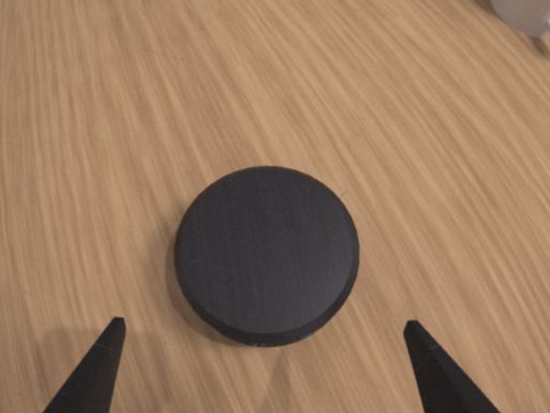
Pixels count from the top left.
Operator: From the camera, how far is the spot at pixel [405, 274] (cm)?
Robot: about 20.4cm
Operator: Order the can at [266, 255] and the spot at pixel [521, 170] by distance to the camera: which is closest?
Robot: the can at [266, 255]
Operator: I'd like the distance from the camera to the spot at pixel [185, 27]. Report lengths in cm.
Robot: about 28.1cm
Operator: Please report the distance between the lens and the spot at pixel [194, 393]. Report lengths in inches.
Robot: about 7.0in
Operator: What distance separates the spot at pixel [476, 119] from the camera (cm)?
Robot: about 24.5cm
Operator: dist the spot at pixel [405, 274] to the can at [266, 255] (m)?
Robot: about 0.082m
